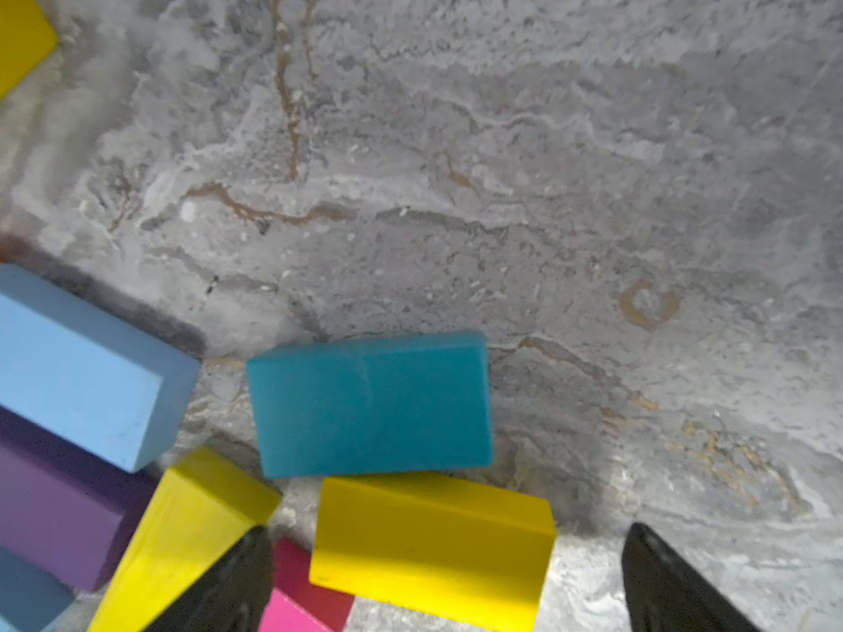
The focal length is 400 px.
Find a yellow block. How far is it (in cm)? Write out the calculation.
Pixel: (434, 545)
Endpoints: (318, 516), (547, 572)
Span in pixels = sqrt((547 - 318)**2 + (572 - 516)**2) = 236 px
Actual span ~ 6.0 cm
Depth = focal length * actual span / span in pixels = 400 * 6.0 / 236 = 10.2 cm
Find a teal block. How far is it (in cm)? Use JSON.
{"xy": [372, 406], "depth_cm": 9.9}
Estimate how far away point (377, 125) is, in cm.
10.2
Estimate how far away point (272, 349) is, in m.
0.107
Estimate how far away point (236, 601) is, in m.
0.079
